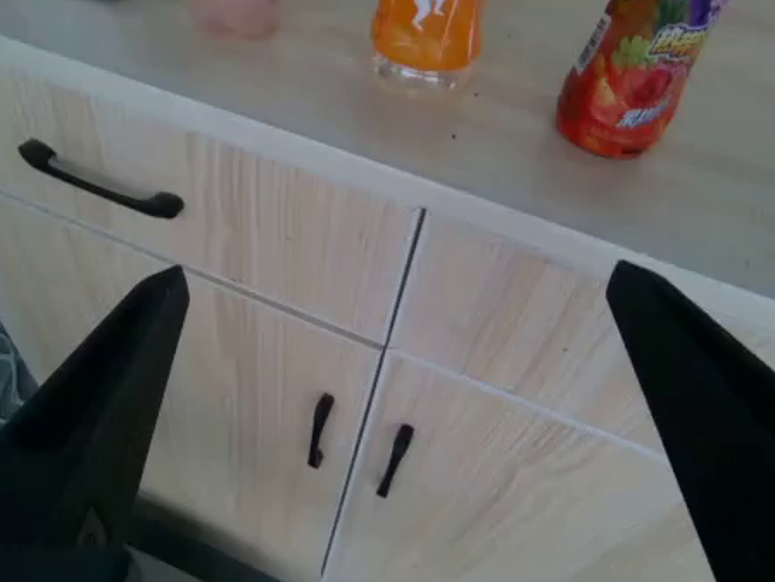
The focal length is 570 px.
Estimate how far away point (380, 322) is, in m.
0.409
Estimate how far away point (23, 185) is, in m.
0.453
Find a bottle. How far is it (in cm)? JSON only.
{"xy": [629, 75], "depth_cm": 29.5}
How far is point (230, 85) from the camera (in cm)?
33.6
